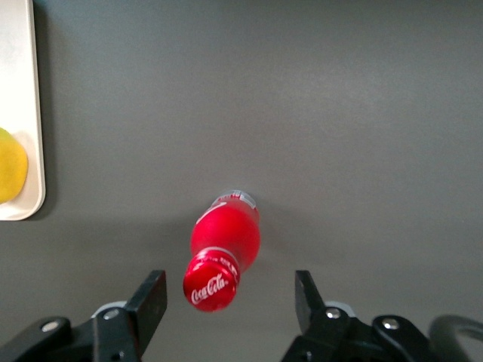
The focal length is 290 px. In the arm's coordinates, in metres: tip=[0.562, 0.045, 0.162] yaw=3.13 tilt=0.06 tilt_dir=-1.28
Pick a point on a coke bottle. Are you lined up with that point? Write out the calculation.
Coke bottle: pixel (224, 244)
Going straight down, the gripper lands at: (226, 281)
Error right in the picture: about -0.001 m
Error up in the picture: about 0.017 m
Picture right, in the arm's axes = (cos(yaw), sin(yaw)) = (cos(3.13), sin(3.13)) = (-1.000, 0.012)
Picture up, in the arm's axes = (-sin(yaw), cos(yaw)) = (-0.012, -1.000)
Move = error right * picture right + error up * picture up = -0.001 * (-1.000, 0.012) + 0.017 * (-0.012, -1.000) = (0.001, -0.017) m
New position = tip + move = (0.562, 0.045) + (0.001, -0.017) = (0.563, 0.028) m
Length of the move = sqrt(0.001^2 + (-0.017)^2) = 0.017 m
Lined up (within 0.02 m)? 0.017 < 0.02, so yes
